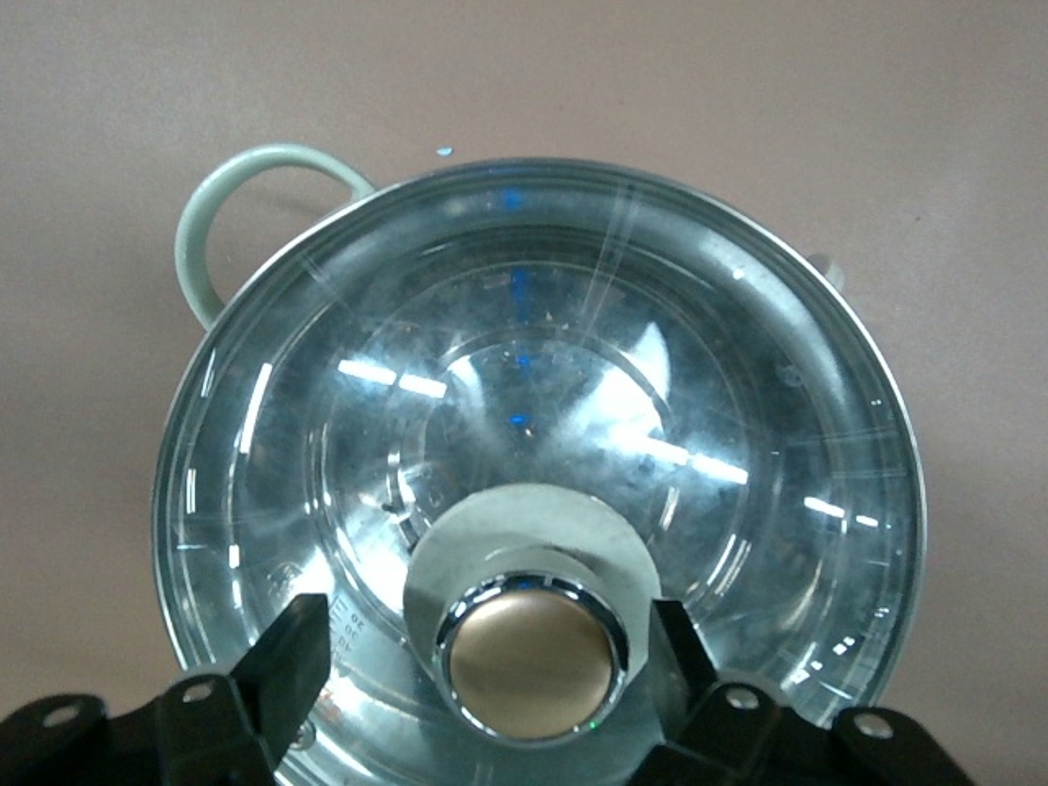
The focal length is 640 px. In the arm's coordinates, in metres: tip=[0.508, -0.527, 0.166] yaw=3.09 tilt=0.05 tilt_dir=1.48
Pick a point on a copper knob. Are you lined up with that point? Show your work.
Copper knob: at (533, 657)
Where the gripper would land: (489, 640)
Gap right in the image ≈ 0.012 m
Gap up in the image ≈ 0.009 m, ignoring height (the point only appears below the landing spot because of the viewpoint)
Image right, in the arm's axes = (cos(yaw), sin(yaw)) = (cos(3.09), sin(3.09)) = (-0.999, 0.052)
Image up, in the arm's axes = (-sin(yaw), cos(yaw)) = (-0.052, -0.999)
Move = gap right × image right + gap up × image up = 0.012 × (-0.999, 0.052) + 0.009 × (-0.052, -0.999) = (-0.012, -0.008) m
Target = tip + move = (0.508, -0.527) + (-0.012, -0.008) = (0.496, -0.535) m
Distance to move = √((-0.012)² + (-0.008)²) = 0.014 m
Lined up (within 0.02 m)? 0.014 < 0.02, so yes
